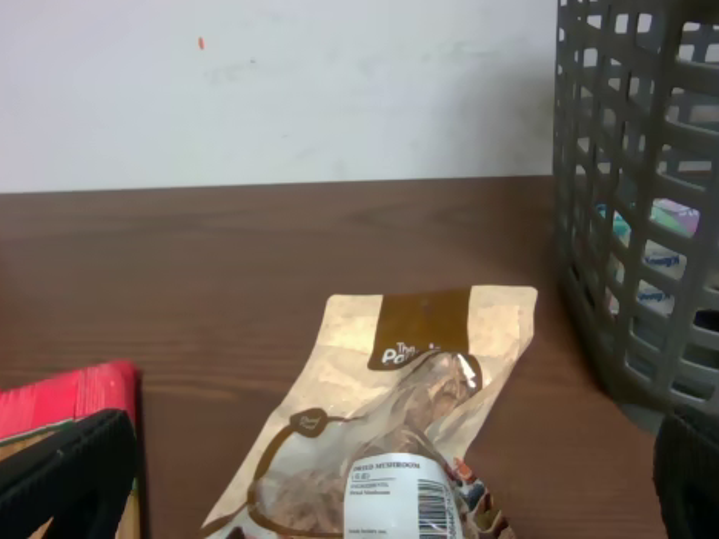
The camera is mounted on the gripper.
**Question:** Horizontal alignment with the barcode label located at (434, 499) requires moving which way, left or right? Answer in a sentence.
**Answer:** To bring the tool in line with the barcode label located at (434, 499), nudge it right.

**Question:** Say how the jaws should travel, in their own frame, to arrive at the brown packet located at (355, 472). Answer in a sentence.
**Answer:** In the end effector's own frame, reaching the brown packet located at (355, 472) takes a move of 0.006 meters left, 0.109 meters down and 0.088 meters forward.

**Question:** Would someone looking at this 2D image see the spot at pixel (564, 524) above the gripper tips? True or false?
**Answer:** False.

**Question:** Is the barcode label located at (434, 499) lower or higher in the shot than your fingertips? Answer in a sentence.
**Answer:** In the shot, the barcode label located at (434, 499) appears lower than the fingertips.

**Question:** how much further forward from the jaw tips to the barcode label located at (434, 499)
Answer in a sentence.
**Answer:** To be level with the barcode label located at (434, 499), the gripper must still advance 0.071 meters.

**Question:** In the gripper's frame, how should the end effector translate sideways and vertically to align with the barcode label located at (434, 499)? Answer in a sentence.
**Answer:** Aligning the claw with the barcode label located at (434, 499) in the gripper's frame takes 0.027 meters right and 0.107 meters down.

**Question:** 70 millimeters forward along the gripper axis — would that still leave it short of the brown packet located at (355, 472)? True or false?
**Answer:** True.

